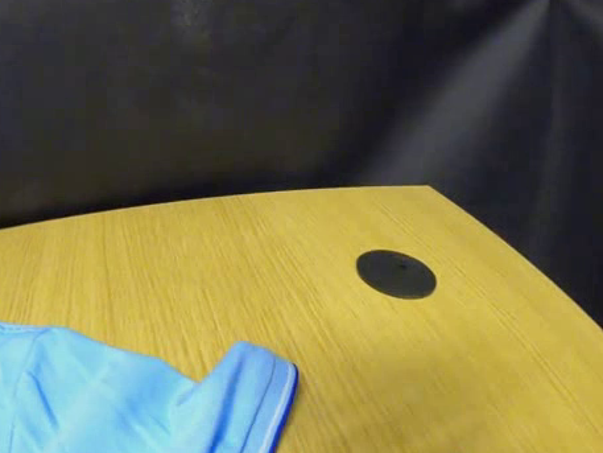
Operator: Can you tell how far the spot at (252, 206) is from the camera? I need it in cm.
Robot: About 32.6 centimetres.
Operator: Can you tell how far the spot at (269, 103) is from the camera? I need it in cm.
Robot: About 33.5 centimetres.
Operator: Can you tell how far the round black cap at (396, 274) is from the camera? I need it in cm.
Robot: About 27.1 centimetres.
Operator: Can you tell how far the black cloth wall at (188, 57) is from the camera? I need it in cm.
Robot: About 28.2 centimetres.
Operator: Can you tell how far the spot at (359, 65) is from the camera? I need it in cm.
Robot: About 35.3 centimetres.
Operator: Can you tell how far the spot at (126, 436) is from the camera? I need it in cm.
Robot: About 13.6 centimetres.
